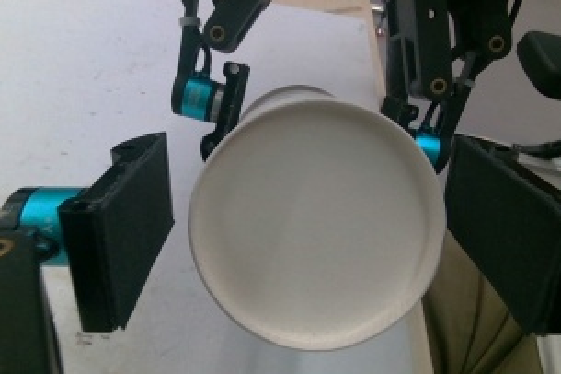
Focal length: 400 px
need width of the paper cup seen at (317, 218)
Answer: The width of the paper cup seen at (317, 218) is 2.0 inches.
